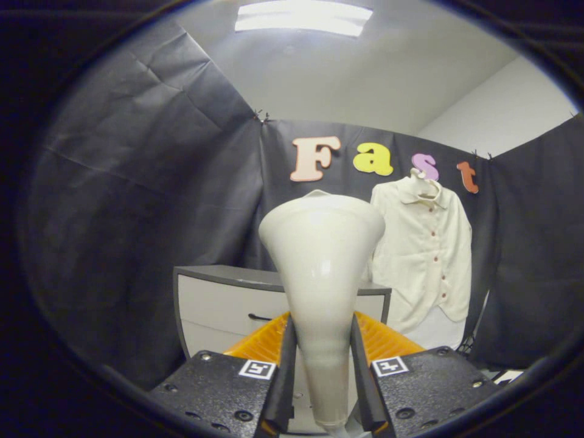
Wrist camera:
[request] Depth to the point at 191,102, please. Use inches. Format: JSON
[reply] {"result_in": 22}
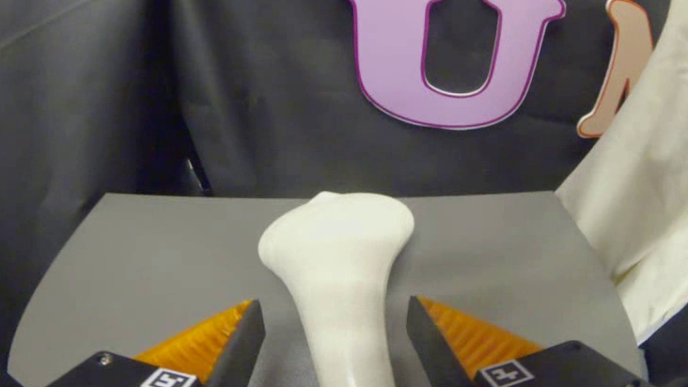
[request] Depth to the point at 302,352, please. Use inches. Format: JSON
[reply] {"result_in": 6}
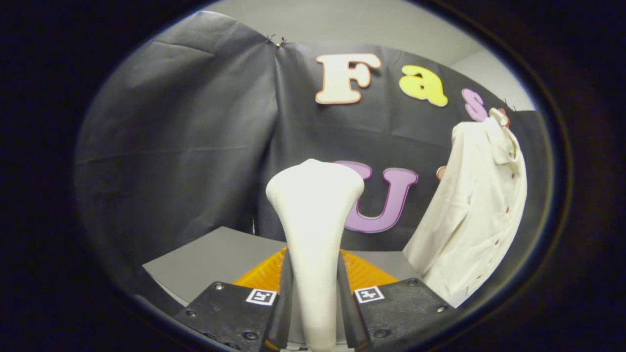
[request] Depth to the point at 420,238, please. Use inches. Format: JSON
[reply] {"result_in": 11}
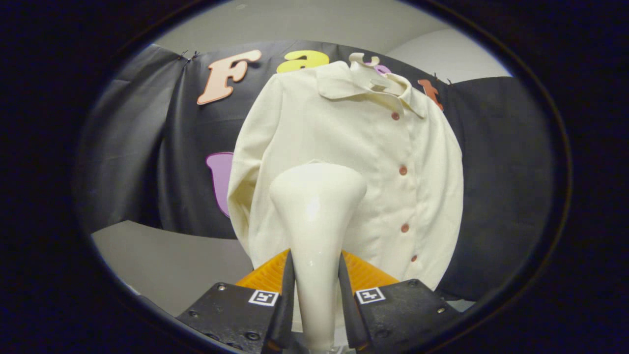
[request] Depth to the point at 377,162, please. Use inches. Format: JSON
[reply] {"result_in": 8}
